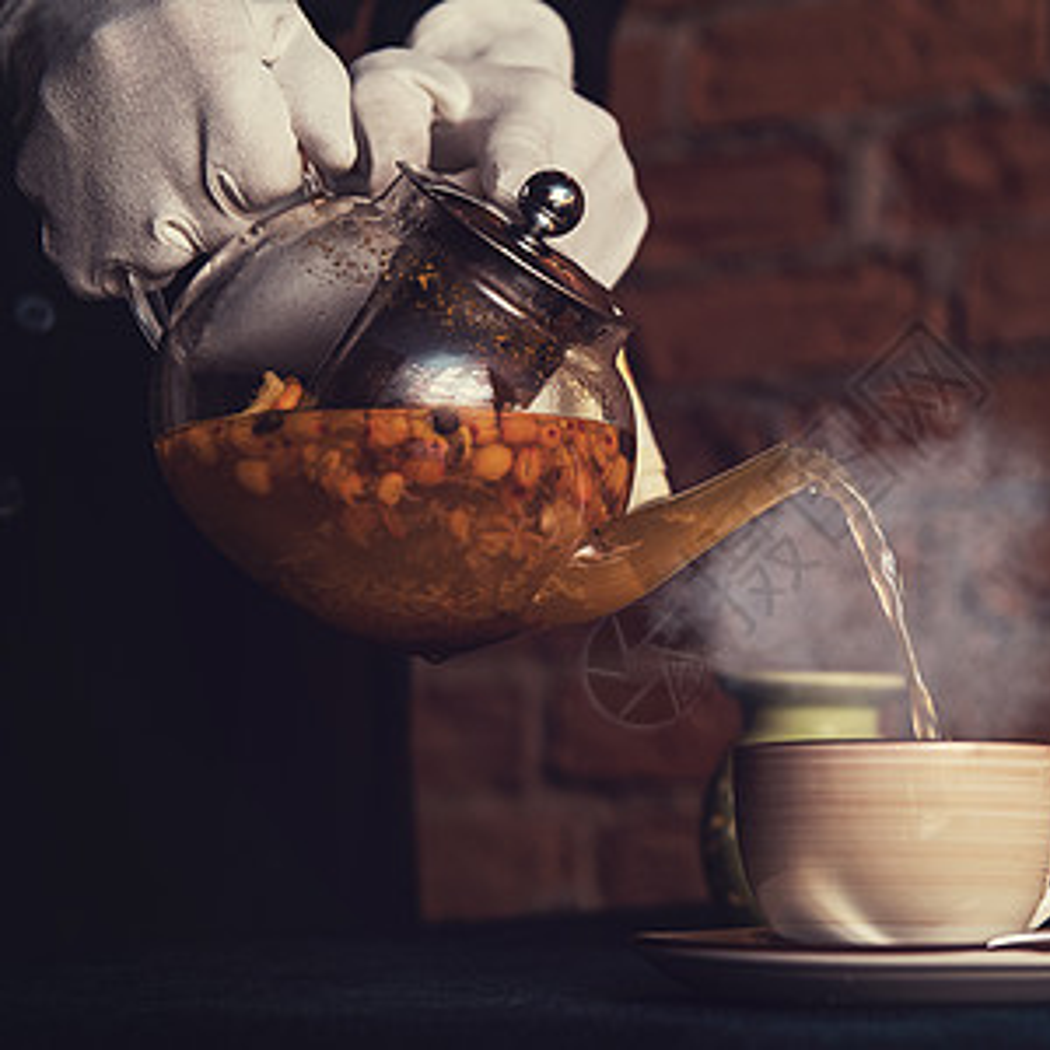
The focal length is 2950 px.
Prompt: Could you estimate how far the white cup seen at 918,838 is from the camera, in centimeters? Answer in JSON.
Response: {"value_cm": 86.6}

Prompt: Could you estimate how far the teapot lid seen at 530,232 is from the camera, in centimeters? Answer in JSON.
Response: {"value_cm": 91.6}

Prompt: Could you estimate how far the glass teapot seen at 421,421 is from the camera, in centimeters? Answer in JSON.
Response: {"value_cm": 90.4}

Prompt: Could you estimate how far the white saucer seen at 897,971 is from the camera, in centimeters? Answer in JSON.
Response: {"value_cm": 79.6}

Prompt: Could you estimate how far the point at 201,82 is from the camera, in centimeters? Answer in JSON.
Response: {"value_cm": 98.4}

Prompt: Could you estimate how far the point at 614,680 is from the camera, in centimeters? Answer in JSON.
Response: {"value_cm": 157.3}

